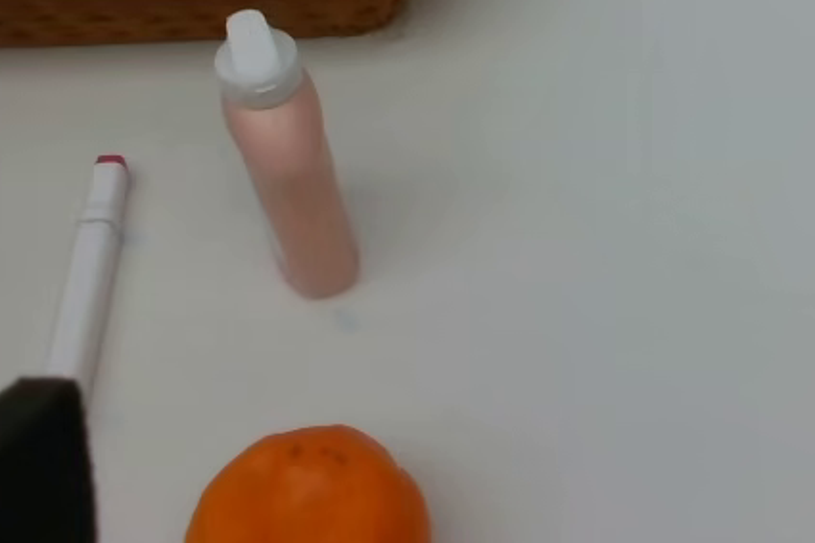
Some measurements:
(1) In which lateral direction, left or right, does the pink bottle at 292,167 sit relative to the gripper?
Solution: left
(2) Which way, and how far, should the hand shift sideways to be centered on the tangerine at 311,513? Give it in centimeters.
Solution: left 5.6
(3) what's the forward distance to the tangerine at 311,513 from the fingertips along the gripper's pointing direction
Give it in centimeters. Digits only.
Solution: 17.2
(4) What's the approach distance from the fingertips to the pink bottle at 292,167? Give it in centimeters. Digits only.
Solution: 24.6
